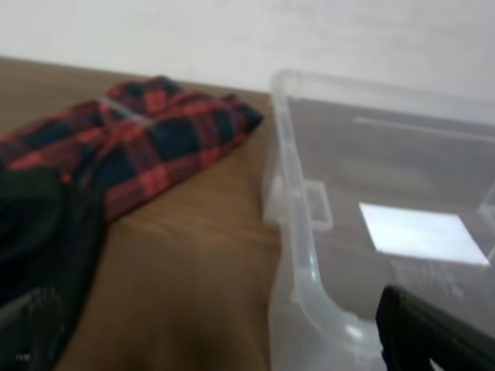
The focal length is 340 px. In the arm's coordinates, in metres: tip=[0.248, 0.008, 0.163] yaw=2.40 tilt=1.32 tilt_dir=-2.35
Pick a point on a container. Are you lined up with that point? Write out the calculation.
Container: pixel (400, 184)
Where the gripper would land if lowered vertically: below the picture
Offset right in the picture ≈ 0.251 m
Offset up in the picture ≈ 0.258 m
Picture right, in the arm's axes = (cos(yaw), sin(yaw)) = (cos(2.40), sin(2.40)) = (-0.737, 0.675)
Picture up, in the arm's axes = (-sin(yaw), cos(yaw)) = (-0.675, -0.737)
Move = offset right × picture right + offset up × picture up = 0.251 × (-0.737, 0.675) + 0.258 × (-0.675, -0.737) = (-0.359, -0.021) m
New position = tip + move = (0.248, 0.008) + (-0.359, -0.021) = (-0.111, -0.013) m
Distance to move = √((-0.359)² + (-0.021)²) = 0.360 m
Lined up (within 0.02 m)? 0.360 ≥ 0.02, so no
